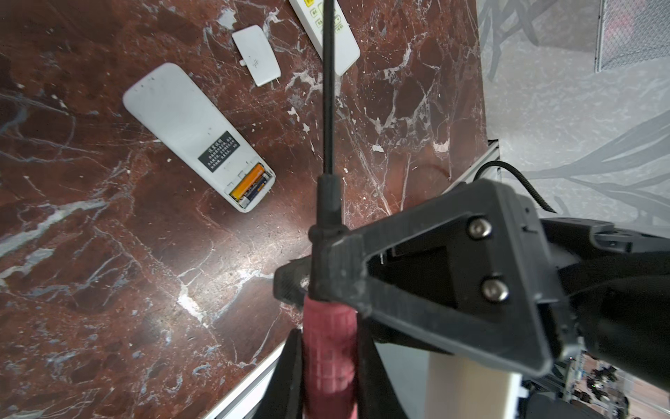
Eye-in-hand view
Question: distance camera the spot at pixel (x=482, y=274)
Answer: 8.8 centimeters

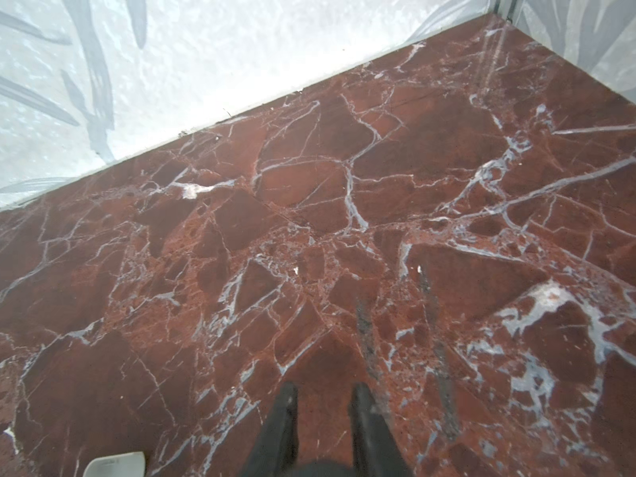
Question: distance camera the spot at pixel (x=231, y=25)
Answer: 33.0 centimeters

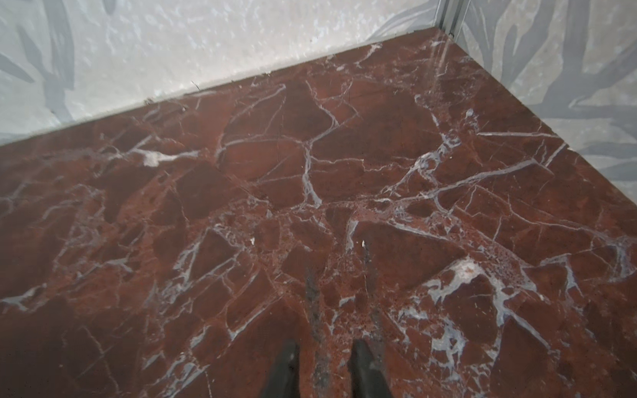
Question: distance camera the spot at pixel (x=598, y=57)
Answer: 27.6 centimeters

